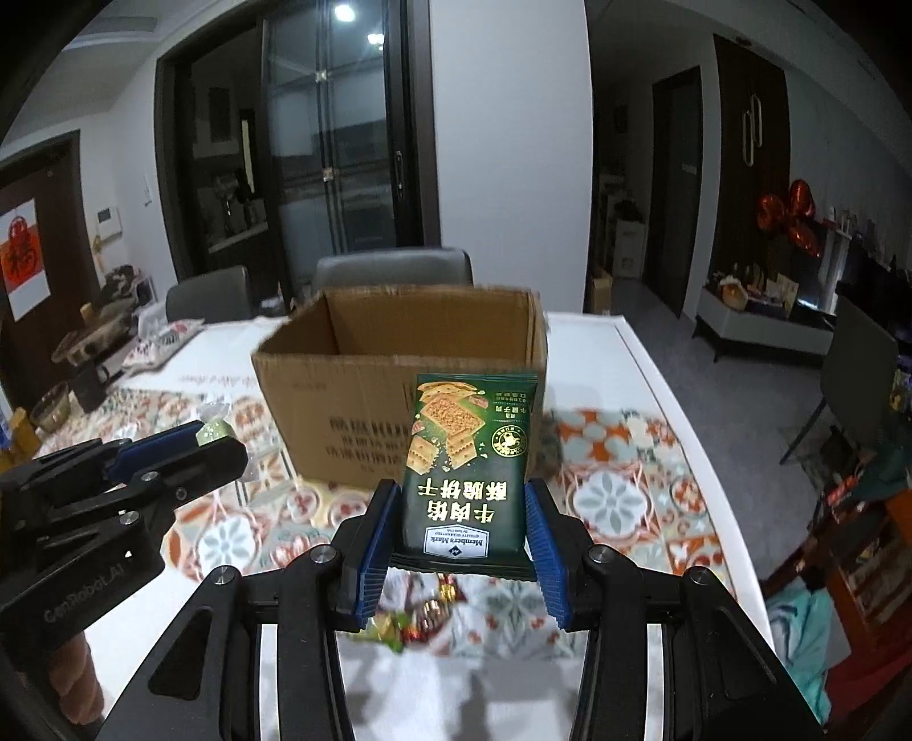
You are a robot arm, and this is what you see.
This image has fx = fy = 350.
[request] Hey, in this wrist-cam shot, is the dark green packet at (463, 500) down or up from the brown cardboard box at (337, 374)? Format: JSON
[reply] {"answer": "down"}
[request] Tell me whether the brown cardboard box at (337, 374) has to head closer to the camera or farther from the camera to reach the dark green packet at (463, 500). Format: JSON
[reply] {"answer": "closer"}
[request] Is the dark green packet at (463, 500) too wide to go between the gripper's fingers at their full opening of 1 inch? Format: JSON
[reply] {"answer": true}
